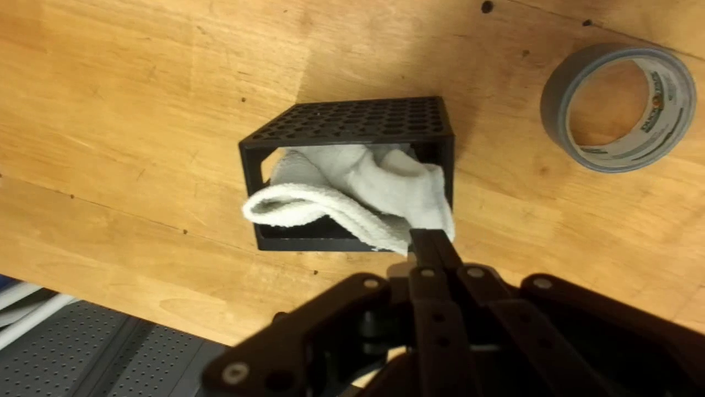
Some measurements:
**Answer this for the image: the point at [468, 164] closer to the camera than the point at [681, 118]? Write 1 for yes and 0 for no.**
0

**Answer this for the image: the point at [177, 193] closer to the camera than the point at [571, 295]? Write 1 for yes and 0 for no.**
0

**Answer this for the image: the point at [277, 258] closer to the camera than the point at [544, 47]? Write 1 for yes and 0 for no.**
0

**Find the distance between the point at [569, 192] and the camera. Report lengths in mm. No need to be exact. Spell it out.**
Three hundred seventy-three millimetres.

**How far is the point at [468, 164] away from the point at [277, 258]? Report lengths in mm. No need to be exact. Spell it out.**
Two hundred twenty-eight millimetres.

